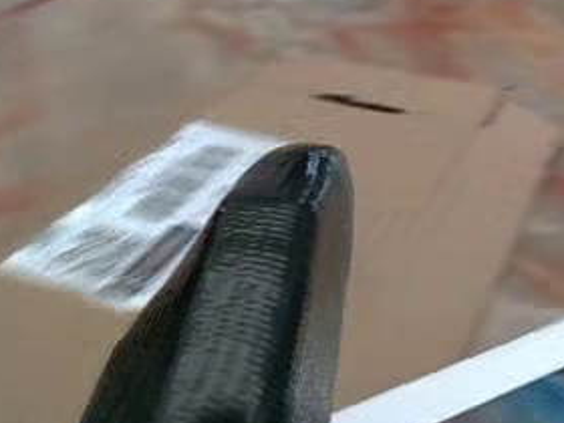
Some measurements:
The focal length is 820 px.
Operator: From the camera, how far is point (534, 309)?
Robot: Approximately 23.5 centimetres.
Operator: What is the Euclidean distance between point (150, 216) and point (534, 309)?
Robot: Approximately 12.2 centimetres.
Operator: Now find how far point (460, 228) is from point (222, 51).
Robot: Approximately 21.0 centimetres.
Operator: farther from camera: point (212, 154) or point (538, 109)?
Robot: Point (538, 109).
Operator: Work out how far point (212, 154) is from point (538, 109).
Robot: Approximately 14.8 centimetres.
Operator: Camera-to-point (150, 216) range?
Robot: Approximately 26.8 centimetres.
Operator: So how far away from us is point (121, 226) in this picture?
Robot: Approximately 26.4 centimetres.
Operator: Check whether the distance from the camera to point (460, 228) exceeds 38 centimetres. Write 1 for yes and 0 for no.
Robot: 0
